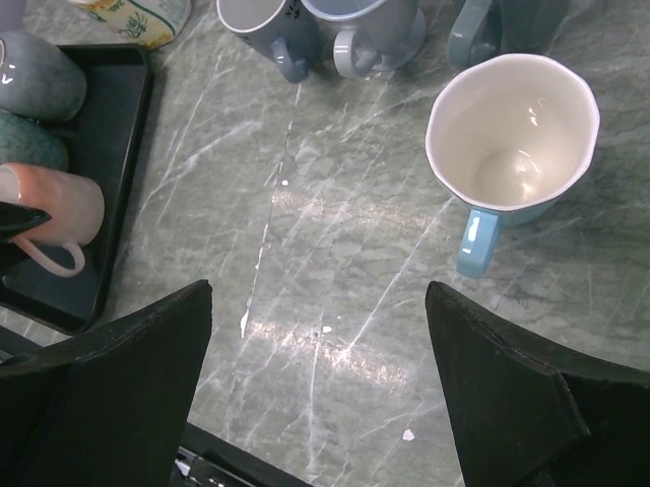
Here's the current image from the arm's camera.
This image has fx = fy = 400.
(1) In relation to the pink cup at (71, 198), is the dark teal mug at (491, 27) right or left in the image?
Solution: right
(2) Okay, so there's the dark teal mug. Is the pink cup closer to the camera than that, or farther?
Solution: farther
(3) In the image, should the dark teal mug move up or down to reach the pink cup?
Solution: down
